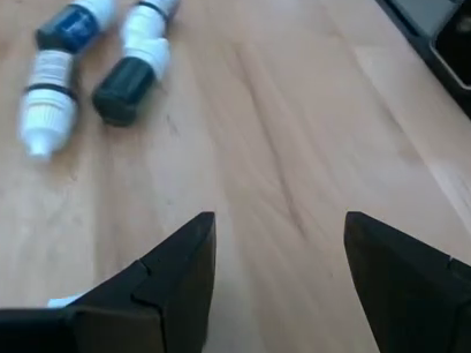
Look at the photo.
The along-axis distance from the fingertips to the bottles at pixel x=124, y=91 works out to 1.6 in.
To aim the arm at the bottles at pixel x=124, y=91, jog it 2.1 in to the left and 1.3 in up.
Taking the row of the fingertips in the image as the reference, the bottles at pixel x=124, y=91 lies above it.
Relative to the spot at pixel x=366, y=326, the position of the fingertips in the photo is higher.
